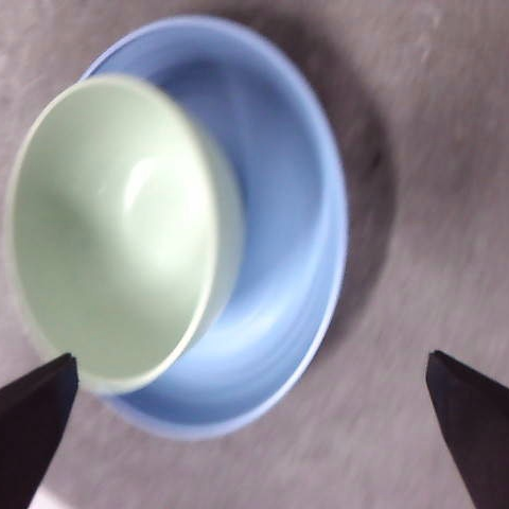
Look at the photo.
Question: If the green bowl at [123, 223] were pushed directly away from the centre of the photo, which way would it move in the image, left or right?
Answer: left

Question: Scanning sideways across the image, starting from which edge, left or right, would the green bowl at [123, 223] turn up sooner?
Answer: left

